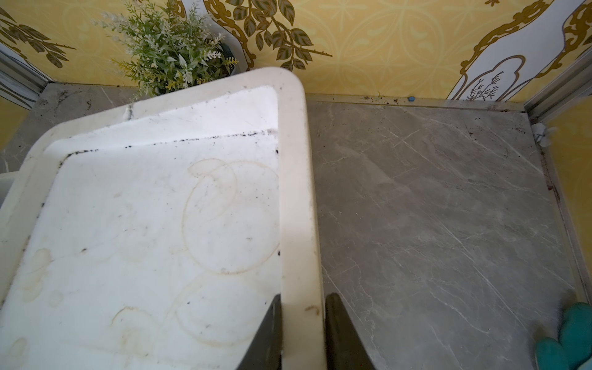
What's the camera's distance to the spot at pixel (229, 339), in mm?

101 mm

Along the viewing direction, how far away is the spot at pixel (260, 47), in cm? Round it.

40 cm

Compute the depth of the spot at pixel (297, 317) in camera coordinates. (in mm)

76 mm

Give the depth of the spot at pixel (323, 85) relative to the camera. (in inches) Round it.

18 in

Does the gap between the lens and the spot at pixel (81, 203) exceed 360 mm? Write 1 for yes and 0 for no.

0

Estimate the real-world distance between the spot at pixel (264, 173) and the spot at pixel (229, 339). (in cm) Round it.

8 cm

